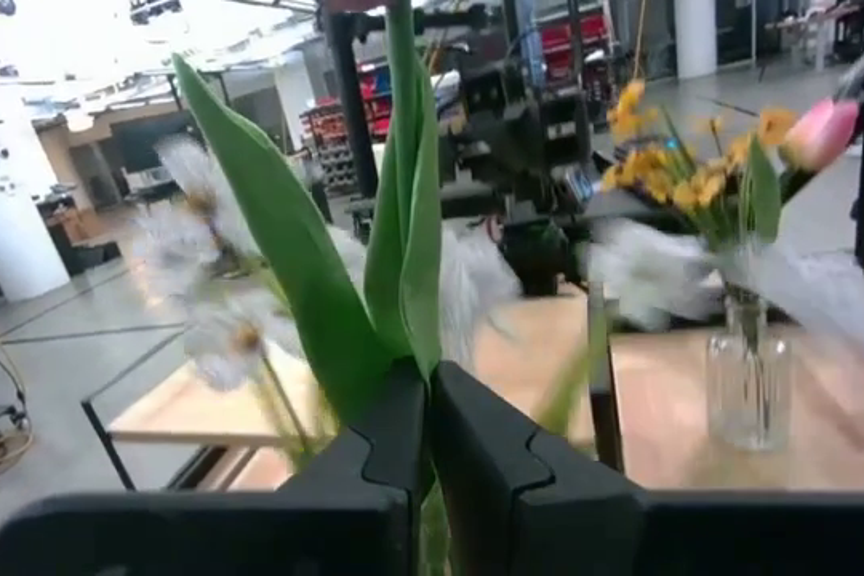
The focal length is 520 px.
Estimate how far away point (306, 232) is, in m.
0.105
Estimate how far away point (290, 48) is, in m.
4.604
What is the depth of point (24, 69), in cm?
441.8
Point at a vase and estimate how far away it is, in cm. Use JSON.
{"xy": [748, 351], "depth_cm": 42.8}
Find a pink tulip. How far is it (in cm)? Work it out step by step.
Pixel: (818, 138)
Endpoints: (805, 114), (842, 152)
Span in the image = sqrt((842 - 805)^2 + (152 - 114)^2) = 53 px
True span ≈ 3.4 cm
Distance from the camera = focal length * true span / span in the image = 520 * 3.4 / 53 = 33.4 cm
